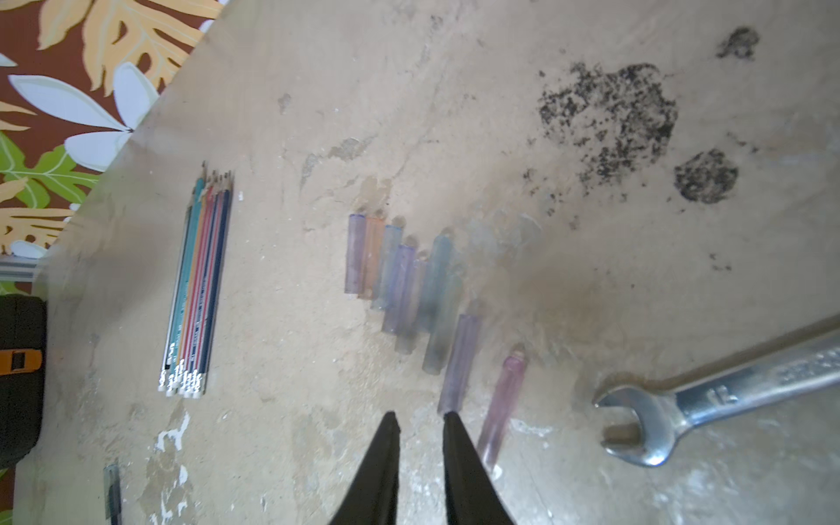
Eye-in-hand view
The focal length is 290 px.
Q1. Say whether the arm needs to shift left or right to align with the steel wrench @ x=715, y=398. Tell me briefly.
A1. Right, no doubt.

Q2. In the camera on the hand, the steel wrench @ x=715, y=398 is how much up or down from the gripper center line? Tell me briefly.
A2. About 0.3 centimetres up.

Q3. How far forward of the tool tip is the steel wrench @ x=715, y=398, along the tool axis? Tell me briefly.
A3. Looks like 0.9 centimetres.

